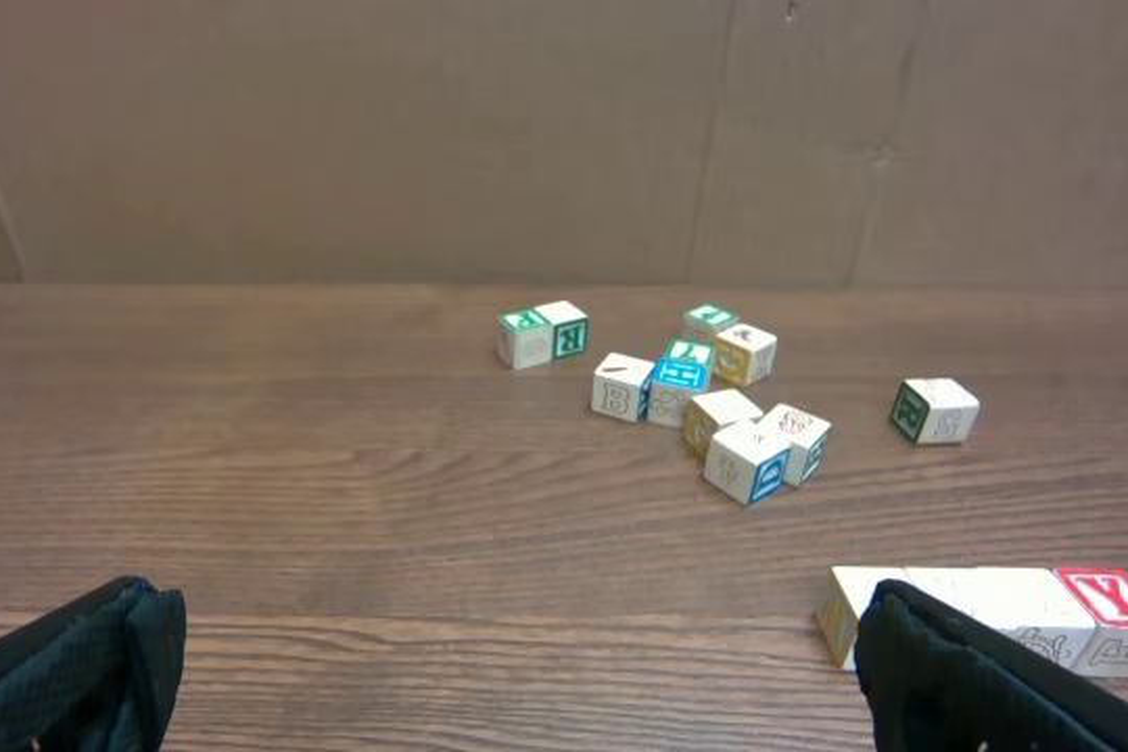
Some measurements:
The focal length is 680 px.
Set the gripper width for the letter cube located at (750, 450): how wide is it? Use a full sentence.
To fit around the letter cube located at (750, 450), the fingers should spread 1.6 in.
